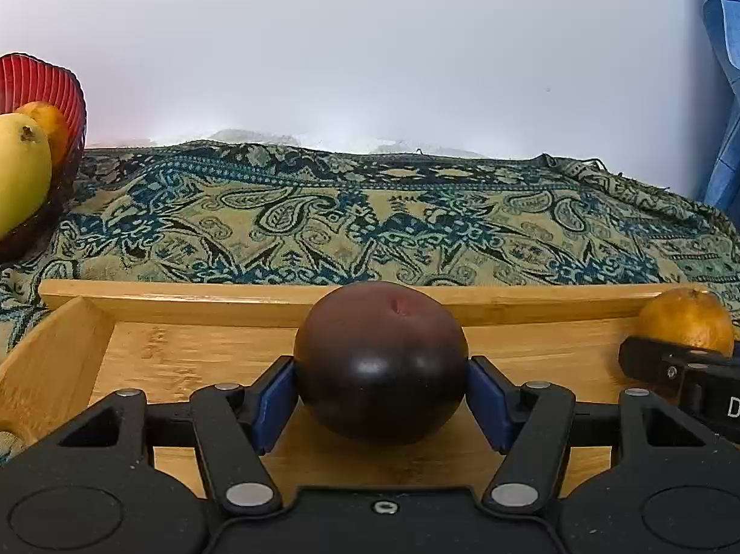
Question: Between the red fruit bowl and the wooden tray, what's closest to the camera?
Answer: the wooden tray

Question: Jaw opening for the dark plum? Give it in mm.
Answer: 55 millimeters

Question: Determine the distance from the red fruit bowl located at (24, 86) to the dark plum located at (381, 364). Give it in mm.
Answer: 380 millimeters

